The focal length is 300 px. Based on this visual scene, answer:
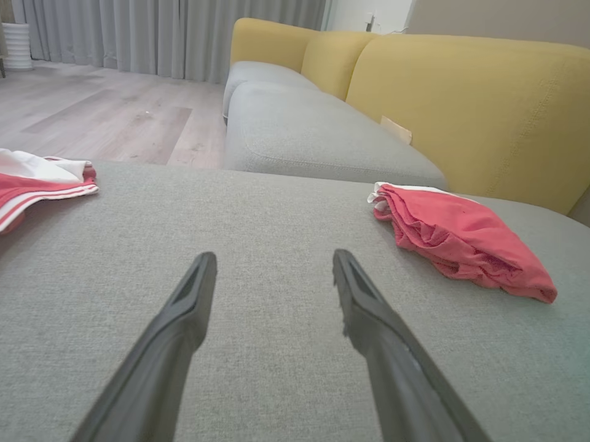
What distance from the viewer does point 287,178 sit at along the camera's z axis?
47.5 cm

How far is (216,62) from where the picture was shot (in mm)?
3473

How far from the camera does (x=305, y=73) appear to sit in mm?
2561

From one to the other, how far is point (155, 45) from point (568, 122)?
148.89 inches

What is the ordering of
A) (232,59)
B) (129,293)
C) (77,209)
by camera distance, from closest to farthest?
(129,293)
(77,209)
(232,59)

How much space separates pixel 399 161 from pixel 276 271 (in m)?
0.62

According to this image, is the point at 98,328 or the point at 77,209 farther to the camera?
the point at 77,209

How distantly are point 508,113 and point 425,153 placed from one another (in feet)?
0.90

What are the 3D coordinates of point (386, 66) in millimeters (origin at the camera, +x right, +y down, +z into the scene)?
(384, -656, 1315)

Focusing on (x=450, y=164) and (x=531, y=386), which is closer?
(x=531, y=386)

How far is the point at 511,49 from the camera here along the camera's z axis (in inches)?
30.43

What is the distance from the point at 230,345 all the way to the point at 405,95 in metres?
1.17

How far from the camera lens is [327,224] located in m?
0.35

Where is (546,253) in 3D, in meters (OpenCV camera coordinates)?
(0.339, 0.044, 0.415)

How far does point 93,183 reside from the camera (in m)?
0.33

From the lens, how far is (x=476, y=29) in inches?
50.11

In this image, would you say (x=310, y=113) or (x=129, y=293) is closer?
(x=129, y=293)

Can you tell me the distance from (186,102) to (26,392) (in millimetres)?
2655

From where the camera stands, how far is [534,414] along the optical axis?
0.698 ft

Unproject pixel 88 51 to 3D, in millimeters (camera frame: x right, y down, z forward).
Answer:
(-2275, -1888, 3150)

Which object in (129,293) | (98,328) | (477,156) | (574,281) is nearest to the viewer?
(98,328)

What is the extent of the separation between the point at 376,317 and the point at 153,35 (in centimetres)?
406.0

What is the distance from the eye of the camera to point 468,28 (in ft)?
4.32
